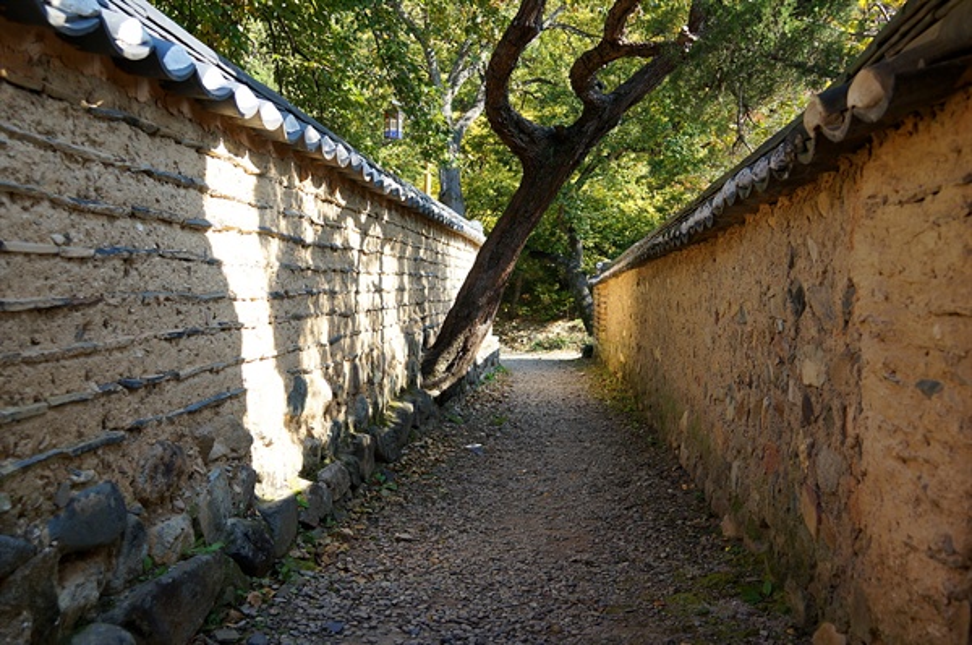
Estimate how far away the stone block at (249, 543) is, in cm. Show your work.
Opposite edges: (251, 517), (251, 576)
Physical size ≈ 28.6 cm
Size in pixels = 576 − 517 = 59 px
Focal length ≈ 760 px
Distance = focal length × physical size / size in pixels = 760 × 28.6 / 59 = 368.4 cm
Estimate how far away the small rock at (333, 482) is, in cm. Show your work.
Opposite edges: (326, 465), (346, 494)
Physical size ≈ 23.6 cm
Size in pixels = √((346 − 326)² + (494 − 465)²) = 35 px
Distance = focal length × physical size / size in pixels = 760 × 23.6 / 35 = 512.5 cm
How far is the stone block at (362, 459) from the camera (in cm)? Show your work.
Opposite edges: (361, 433), (364, 480)
Physical size ≈ 36.6 cm
Size in pixels = √((364 − 361)² + (480 − 433)²) = 47 px
Distance = focal length × physical size / size in pixels = 760 × 36.6 / 47 = 591.8 cm
